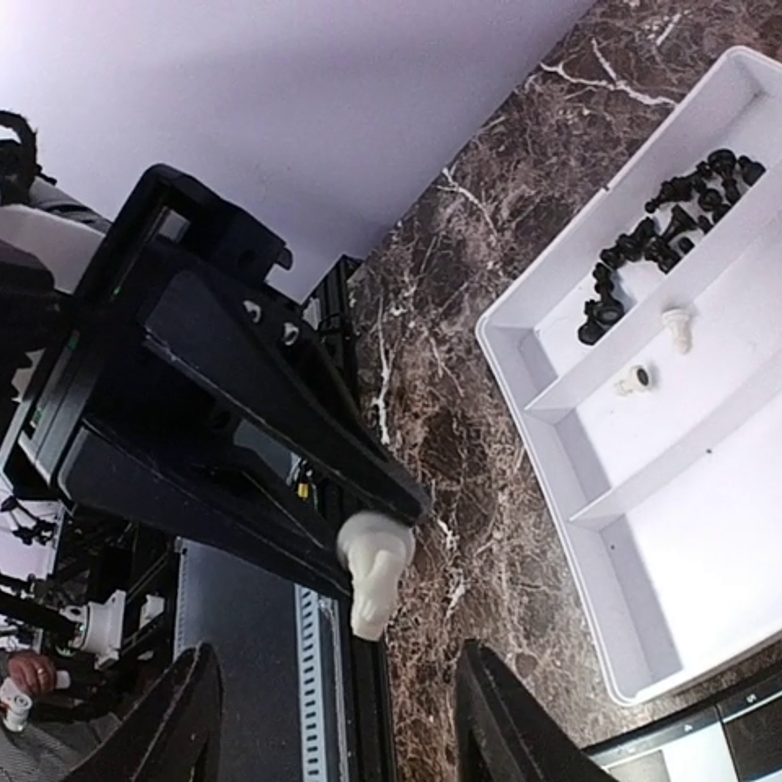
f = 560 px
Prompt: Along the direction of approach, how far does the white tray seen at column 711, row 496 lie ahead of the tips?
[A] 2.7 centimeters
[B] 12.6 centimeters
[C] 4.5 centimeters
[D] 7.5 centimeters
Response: B

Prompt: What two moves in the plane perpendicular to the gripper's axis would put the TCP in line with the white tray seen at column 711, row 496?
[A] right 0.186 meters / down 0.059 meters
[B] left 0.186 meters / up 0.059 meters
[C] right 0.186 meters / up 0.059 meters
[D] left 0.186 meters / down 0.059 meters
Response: A

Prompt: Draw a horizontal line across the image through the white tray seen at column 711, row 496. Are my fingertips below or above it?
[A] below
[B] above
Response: A

